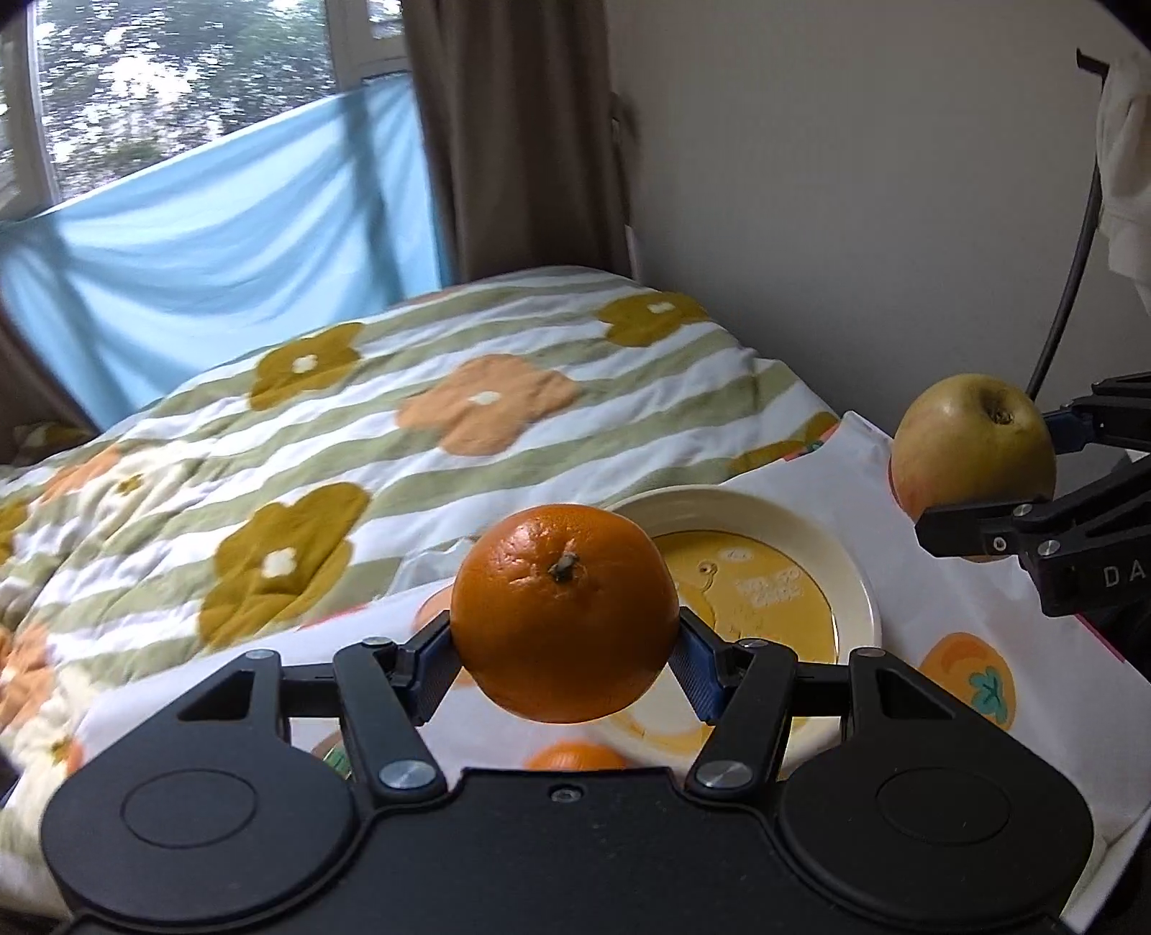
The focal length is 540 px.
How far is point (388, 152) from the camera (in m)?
1.168
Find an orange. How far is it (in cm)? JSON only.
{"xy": [563, 612], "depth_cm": 11.2}
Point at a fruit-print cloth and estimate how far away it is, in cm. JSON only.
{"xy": [958, 612], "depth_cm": 29.3}
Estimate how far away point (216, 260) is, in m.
1.110
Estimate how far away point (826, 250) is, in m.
0.816
